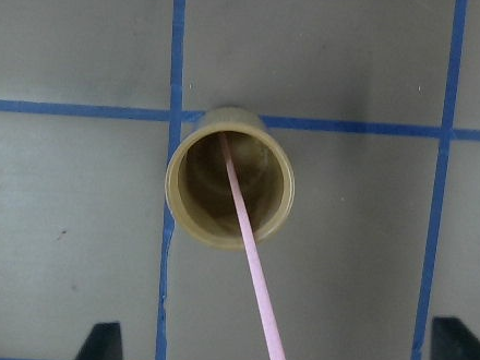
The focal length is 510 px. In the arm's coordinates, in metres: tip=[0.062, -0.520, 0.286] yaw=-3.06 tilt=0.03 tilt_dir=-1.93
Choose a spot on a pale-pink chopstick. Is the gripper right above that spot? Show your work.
Pale-pink chopstick: pixel (275, 351)
Spot straight below the gripper: (246, 188)
Gap right in the image ≈ 0.006 m
Gap up in the image ≈ -0.044 m
Image right, in the arm's axes = (cos(yaw), sin(yaw)) = (cos(-3.06), sin(-3.06)) = (-0.997, -0.082)
Image up, in the arm's axes = (-sin(yaw), cos(yaw)) = (0.082, -0.997)
Move = gap right × image right + gap up × image up = 0.006 × (-0.997, -0.082) + (-0.044) × (0.082, -0.997) = (-0.010, 0.043) m
New position = tip + move = (0.062, -0.520) + (-0.010, 0.043) = (0.052, -0.477) m
Distance to move = √((-0.010)² + 0.043²) = 0.044 m
Lined up (within 0.02 m)? 0.044 ≥ 0.02, so no
